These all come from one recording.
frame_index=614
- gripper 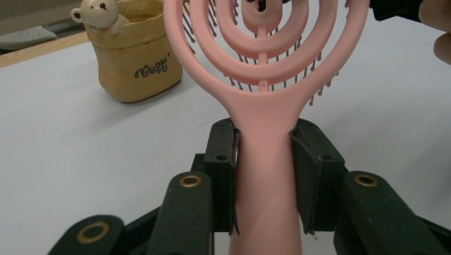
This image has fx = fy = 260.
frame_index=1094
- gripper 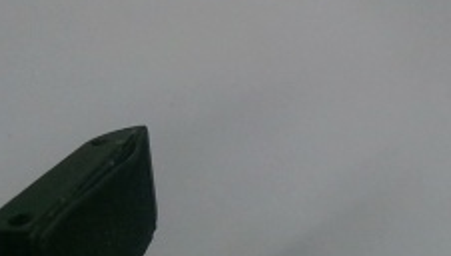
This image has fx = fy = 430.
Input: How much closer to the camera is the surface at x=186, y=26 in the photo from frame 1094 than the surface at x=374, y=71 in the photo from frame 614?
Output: 55 mm.
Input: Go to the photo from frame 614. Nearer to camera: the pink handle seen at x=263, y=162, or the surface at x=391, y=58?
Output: The pink handle seen at x=263, y=162.
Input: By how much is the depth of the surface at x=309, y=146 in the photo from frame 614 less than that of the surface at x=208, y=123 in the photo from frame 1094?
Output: 115 mm.
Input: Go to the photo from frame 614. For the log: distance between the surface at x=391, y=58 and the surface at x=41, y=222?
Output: 378 mm.
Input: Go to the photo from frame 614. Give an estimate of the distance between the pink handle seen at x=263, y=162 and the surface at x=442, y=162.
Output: 194 mm.
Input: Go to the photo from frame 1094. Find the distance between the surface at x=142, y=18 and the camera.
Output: 237 mm.
